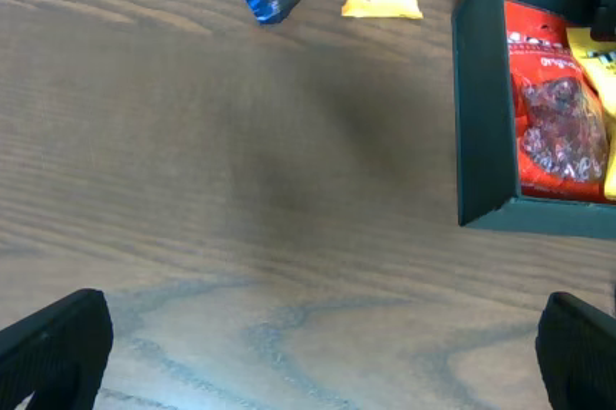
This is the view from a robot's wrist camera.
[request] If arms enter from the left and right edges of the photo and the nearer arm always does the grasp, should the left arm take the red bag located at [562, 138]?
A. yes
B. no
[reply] B
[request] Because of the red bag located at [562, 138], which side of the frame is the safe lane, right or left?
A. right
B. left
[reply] B
